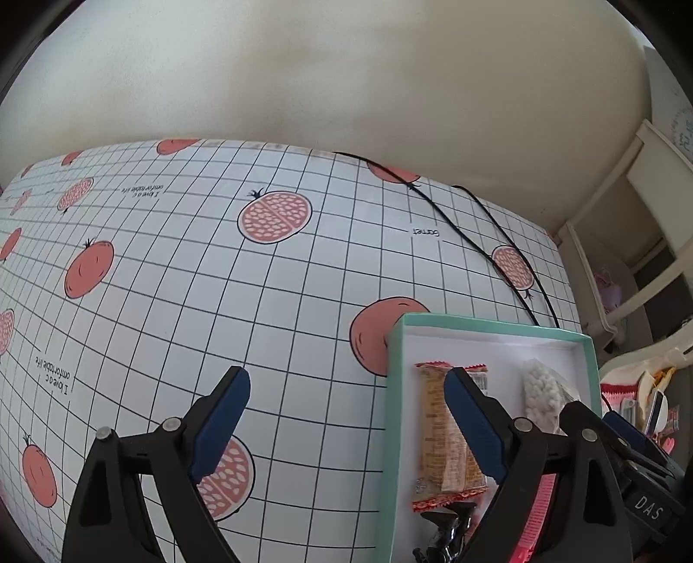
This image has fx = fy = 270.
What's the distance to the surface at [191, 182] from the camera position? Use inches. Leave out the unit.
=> 9.2
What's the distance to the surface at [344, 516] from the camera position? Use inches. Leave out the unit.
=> 5.0
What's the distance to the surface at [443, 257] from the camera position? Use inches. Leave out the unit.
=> 9.5
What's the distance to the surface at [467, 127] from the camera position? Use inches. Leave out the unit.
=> 11.4
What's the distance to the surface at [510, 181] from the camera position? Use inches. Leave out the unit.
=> 13.4
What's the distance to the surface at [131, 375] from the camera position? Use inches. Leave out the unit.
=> 5.5
